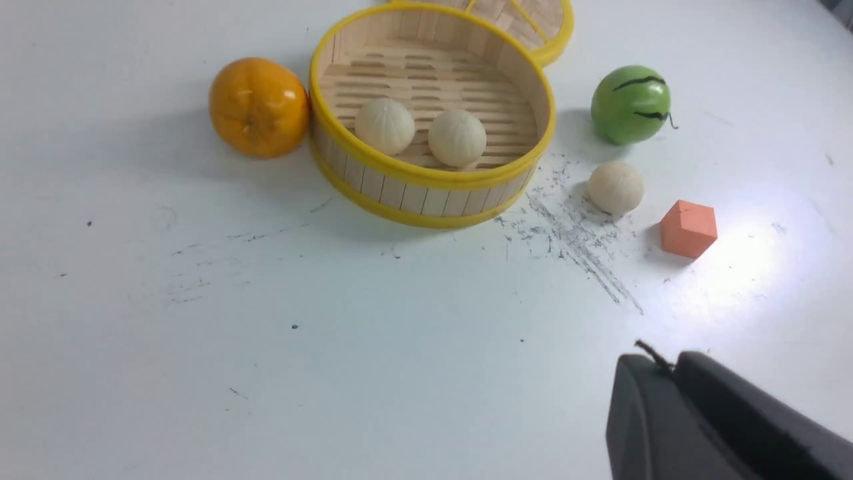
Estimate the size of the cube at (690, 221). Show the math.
Real size ≈ 4.8 cm
Endpoints: (682, 255), (695, 203)
Apparent size = √((695 − 682)² + (255 − 203)²) = 54 px
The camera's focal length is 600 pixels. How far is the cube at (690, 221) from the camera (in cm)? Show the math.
Depth = focal length × real size / apparent size = 600 × 4.8 / 54 = 53.3 cm
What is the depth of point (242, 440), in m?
0.398
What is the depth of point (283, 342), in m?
0.441
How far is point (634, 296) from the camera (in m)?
0.526
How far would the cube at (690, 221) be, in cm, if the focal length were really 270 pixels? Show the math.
Depth = focal length × real size / apparent size = 270 × 4.8 / 54 = 24.0 cm
